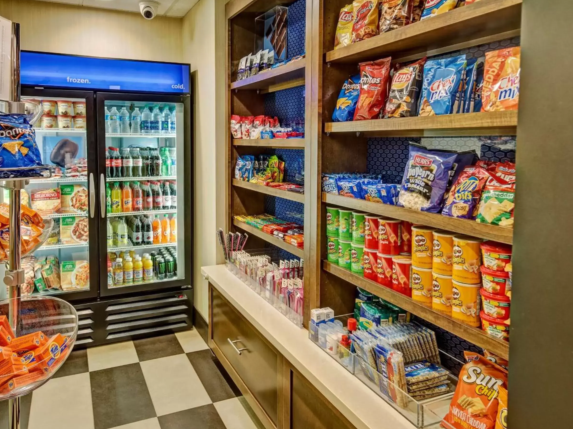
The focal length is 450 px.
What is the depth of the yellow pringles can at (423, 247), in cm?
167.9
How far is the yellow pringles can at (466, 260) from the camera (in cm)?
147.4
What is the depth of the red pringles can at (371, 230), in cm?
194.4
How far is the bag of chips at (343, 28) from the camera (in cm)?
206.6
